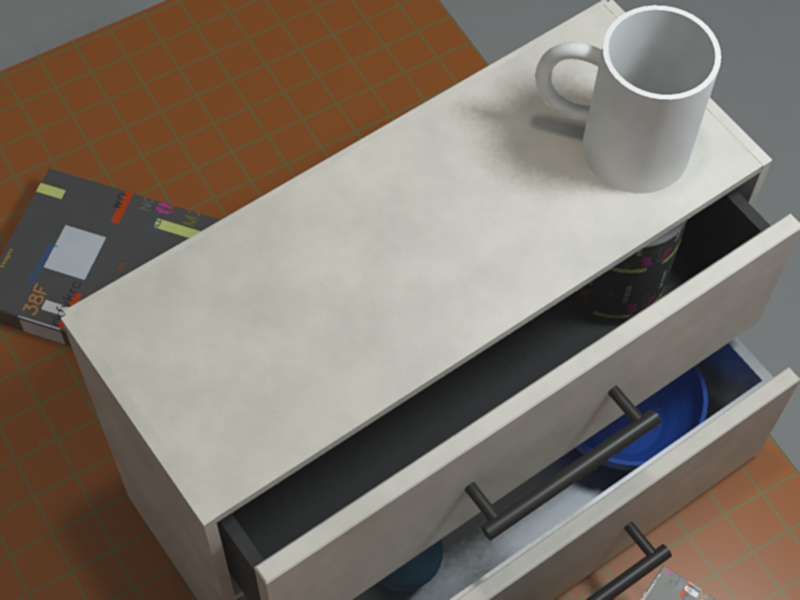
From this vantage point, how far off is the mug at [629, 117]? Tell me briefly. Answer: Looks like 88 centimetres.
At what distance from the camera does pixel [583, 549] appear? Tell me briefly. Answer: 103 centimetres.
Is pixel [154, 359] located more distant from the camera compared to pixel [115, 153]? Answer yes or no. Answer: no
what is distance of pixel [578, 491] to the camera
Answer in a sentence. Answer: It's roughly 114 centimetres from the lens.
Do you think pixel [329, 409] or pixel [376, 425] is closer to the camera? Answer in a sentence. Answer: Pixel [329, 409] is nearer.
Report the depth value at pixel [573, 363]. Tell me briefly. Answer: 90 centimetres.
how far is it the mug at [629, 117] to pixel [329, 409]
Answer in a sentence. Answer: They're about 24 centimetres apart.
